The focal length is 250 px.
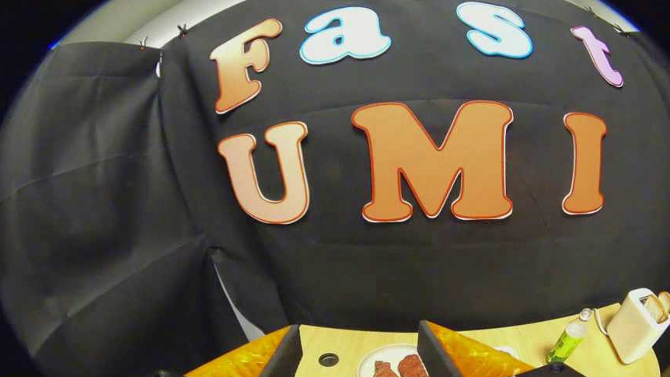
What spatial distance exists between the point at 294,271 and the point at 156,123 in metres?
0.824

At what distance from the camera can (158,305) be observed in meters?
0.571

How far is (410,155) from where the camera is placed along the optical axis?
540 millimetres

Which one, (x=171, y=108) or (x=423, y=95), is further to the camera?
(x=171, y=108)

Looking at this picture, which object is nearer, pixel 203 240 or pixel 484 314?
pixel 484 314

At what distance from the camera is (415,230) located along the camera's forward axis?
1.884 ft

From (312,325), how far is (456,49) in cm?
111.1

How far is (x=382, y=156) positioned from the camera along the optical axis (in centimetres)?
56.6

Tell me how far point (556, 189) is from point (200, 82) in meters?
1.142

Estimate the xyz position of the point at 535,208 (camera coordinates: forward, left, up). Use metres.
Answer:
(0.446, -0.474, -0.036)

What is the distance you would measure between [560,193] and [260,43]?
37.70 inches

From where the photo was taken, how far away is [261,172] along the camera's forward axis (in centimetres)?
72.4

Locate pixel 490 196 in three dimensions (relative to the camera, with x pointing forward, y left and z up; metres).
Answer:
(0.484, -0.352, -0.010)

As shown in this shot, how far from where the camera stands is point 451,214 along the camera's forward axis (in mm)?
530

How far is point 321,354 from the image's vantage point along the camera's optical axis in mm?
565

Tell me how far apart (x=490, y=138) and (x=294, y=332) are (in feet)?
1.801

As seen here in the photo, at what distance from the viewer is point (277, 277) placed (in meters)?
0.835

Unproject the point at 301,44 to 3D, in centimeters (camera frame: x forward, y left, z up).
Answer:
(59.5, 10.0, 47.1)

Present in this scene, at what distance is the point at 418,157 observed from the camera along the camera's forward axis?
533 mm

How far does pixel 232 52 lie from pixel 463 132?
769 mm

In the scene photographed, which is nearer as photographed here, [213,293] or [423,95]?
[423,95]
